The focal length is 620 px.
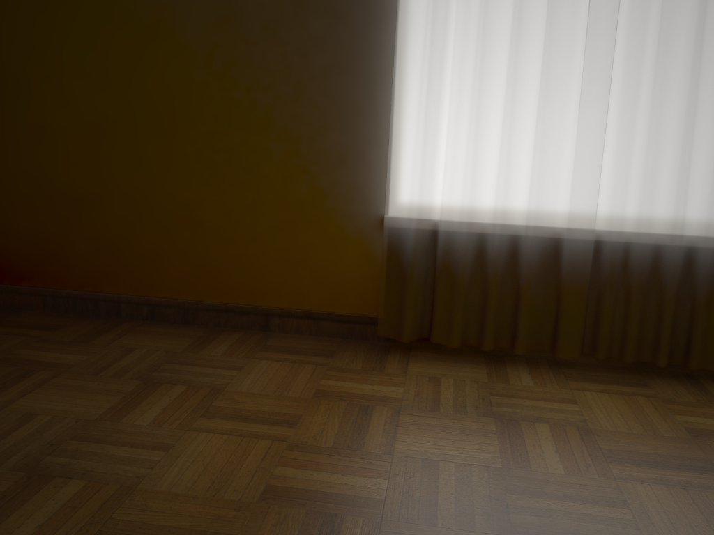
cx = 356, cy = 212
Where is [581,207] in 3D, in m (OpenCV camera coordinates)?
(0.74, -0.02, 2.04)

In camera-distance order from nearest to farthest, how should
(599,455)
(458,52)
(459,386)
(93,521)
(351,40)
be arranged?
1. (93,521)
2. (599,455)
3. (459,386)
4. (458,52)
5. (351,40)

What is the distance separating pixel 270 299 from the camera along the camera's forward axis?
2.35m

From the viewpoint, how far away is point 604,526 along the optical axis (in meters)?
1.25

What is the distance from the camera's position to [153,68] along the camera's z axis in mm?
2314

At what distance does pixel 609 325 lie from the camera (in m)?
2.09

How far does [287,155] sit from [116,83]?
0.72 metres

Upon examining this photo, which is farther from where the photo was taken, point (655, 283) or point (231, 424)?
point (655, 283)

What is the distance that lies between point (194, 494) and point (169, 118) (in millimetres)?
1452

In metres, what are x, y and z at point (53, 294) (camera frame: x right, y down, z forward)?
(-1.22, 0.33, 2.48)

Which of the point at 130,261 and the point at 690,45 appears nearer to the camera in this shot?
the point at 690,45

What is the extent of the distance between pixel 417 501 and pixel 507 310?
98 centimetres

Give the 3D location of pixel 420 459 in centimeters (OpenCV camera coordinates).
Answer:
(15, 59, 148)

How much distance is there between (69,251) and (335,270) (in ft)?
3.54

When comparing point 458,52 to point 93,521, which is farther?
point 458,52

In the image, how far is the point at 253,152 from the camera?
2297 mm

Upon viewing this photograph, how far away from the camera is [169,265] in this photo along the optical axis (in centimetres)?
240

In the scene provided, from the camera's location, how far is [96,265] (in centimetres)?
244

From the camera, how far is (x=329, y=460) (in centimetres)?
145

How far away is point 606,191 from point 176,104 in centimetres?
158

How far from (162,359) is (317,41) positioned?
122cm

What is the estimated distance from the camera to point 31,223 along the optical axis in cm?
246

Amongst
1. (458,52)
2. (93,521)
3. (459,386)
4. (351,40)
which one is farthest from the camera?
(351,40)
